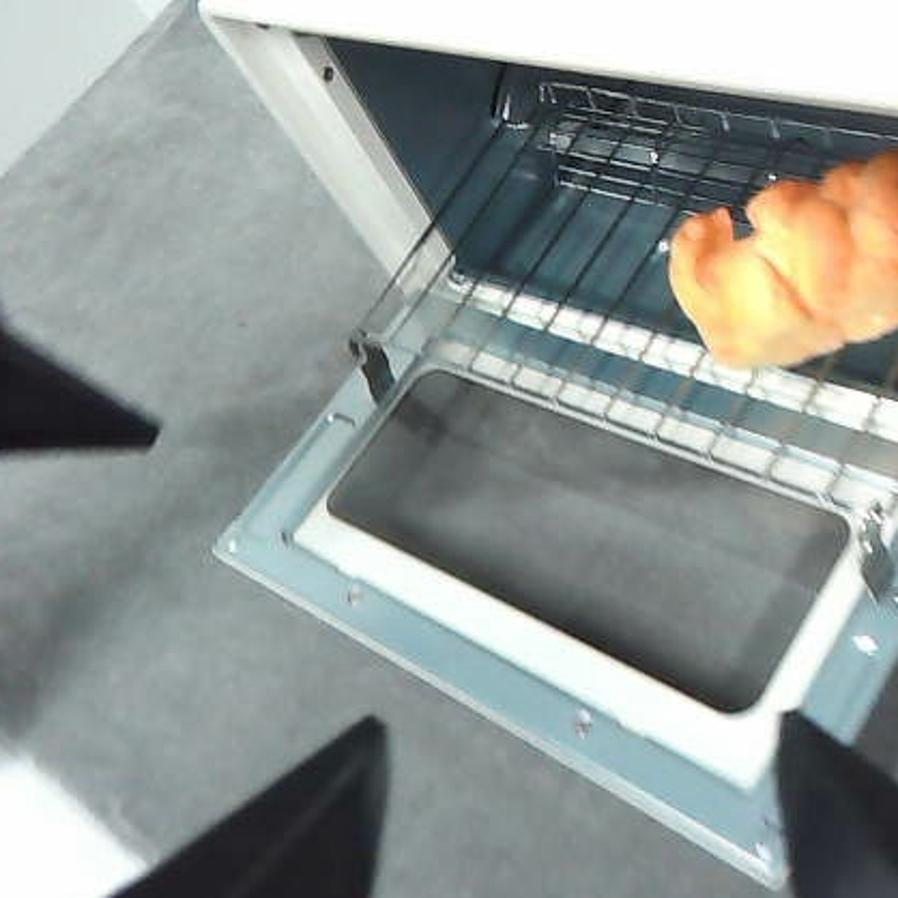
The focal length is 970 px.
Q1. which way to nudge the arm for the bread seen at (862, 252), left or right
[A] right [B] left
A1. [A] right

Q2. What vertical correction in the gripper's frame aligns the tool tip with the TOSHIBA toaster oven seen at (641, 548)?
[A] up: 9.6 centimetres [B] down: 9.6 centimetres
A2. [B] down: 9.6 centimetres

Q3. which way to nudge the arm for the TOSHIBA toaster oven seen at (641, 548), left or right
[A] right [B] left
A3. [A] right

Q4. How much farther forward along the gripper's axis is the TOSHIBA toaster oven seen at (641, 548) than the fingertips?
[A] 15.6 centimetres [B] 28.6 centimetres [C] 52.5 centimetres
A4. [B] 28.6 centimetres

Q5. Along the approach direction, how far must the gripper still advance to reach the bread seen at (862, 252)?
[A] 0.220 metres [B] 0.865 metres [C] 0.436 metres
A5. [A] 0.220 metres

